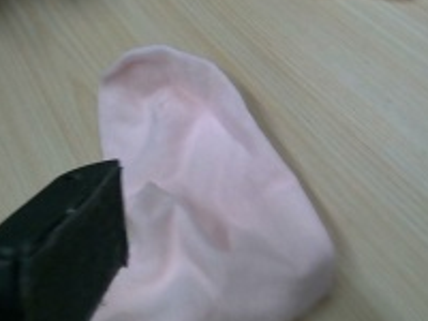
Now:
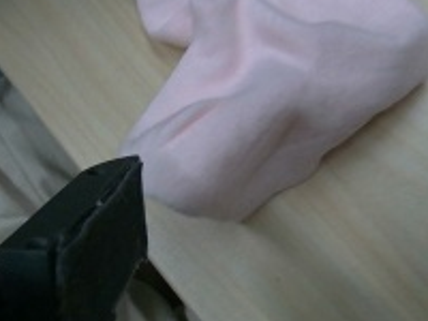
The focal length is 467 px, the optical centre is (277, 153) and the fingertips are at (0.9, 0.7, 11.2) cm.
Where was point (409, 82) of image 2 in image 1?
[308, 302]
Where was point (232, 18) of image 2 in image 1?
[165, 231]
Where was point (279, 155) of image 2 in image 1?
out of view
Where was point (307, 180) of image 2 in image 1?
out of view
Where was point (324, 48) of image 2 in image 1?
[231, 278]
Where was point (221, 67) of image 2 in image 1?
[151, 273]
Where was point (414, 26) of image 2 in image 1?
[315, 253]
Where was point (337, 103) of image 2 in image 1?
out of view
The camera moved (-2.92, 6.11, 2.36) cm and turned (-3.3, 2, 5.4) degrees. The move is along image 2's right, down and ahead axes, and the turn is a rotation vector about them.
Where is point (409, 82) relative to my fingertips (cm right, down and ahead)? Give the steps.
Same point in image 1: (308, 302)
Lens distortion: small
Without the rotation = (308, 302) rotated by (3.3, -2, -5.4) degrees = (304, 270)
Shift in y = 270 - 82 = 188 px
Pixels from centre = 270 - 153 = 117 px
Depth = (focal length × move down - pixels from centre × move ahead) / shift = (467 × 6.11 - 117 × 2.36) / 188 = (2853.37 - 276.12) / 188 = 2577.25 / 188 = 13.7 cm
Right of the camera = (x - centre x) × depth / focal length = (409 - 277) × 13.7 / 467 = 3.9 cm
Down from the camera = (y - centre y) × depth / focal length = (82 - 153) × 13.7 / 467 = -2.1 cm
From the fingertips = (right, down, depth) - fingertips = (3.9, -2.1, 13.7) - (0.9, 0.7, 11.2) = (3.0, -2.8, 2.5) cm
Between the fingers? no
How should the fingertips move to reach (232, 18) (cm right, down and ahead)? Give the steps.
Same point in image 1: (165, 231)
Lens distortion: small
Without the rotation = (165, 231) rotated by (3.3, -2, -5.4) degrees = (155, 215)
Shift in y = 215 - 18 = 197 px
Pixels from centre = 215 - 153 = 62 px
Depth = (focal length × move down - pixels from centre × move ahead) / shift = (467 × 6.11 - 62 × 2.36) / 197 = (2853.37 - 146.32) / 197 = 2707.05 / 197 = 13.7 cm
Right of the camera = (x - centre x) × depth / focal length = (232 - 277) × 13.7 / 467 = -1.3 cm
Down from the camera = (y - centre y) × depth / focal length = (18 - 153) × 13.7 / 467 = -4.0 cm
From the fingertips = (right, down, depth) - fingertips = (-1.3, -4.0, 13.7) - (0.9, 0.7, 11.2) = (-2.2, -4.7, 2.5) cm
Between the fingers? no
